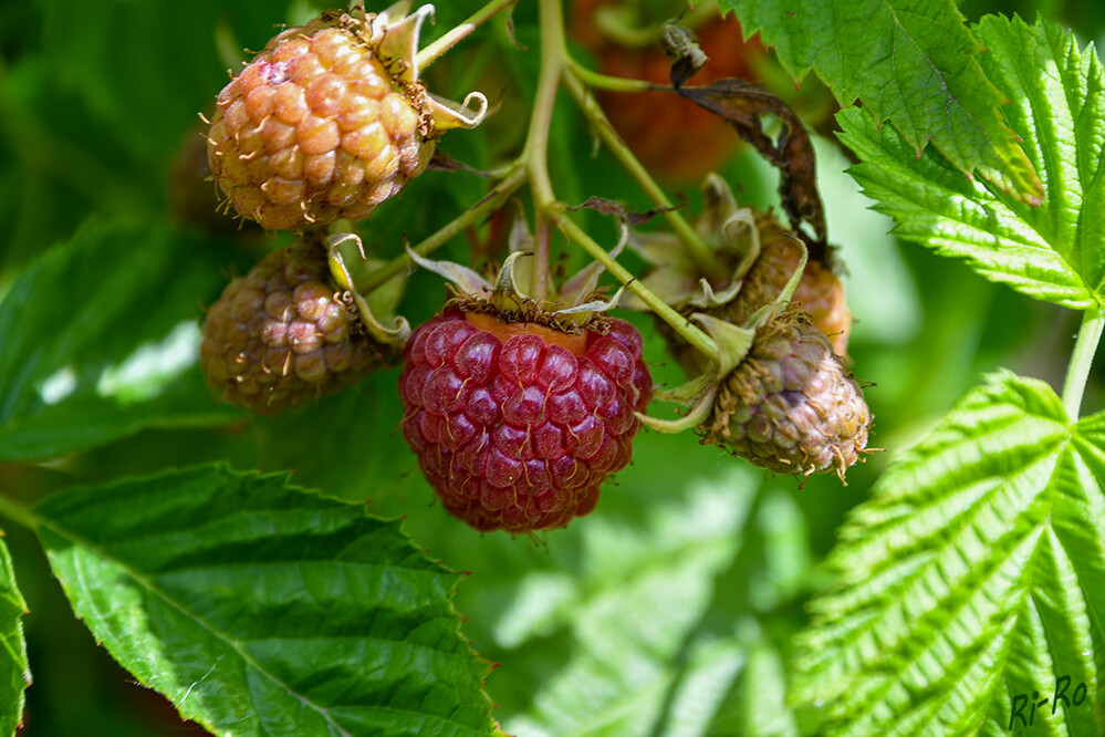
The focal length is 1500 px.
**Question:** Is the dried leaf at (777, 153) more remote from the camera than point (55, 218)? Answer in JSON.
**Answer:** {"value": false}

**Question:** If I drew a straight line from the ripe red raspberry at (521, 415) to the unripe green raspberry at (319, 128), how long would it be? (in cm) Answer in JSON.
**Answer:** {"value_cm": 2.6}

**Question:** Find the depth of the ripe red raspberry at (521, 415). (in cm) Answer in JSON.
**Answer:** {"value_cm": 11.4}

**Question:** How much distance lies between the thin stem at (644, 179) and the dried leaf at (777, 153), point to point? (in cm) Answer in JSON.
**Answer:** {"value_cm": 1.1}

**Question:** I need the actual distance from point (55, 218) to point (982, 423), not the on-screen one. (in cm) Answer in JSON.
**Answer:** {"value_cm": 11.3}

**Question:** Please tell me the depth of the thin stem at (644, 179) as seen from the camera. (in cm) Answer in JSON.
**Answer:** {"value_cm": 12.7}

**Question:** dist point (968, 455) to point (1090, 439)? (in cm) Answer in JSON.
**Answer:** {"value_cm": 1.0}

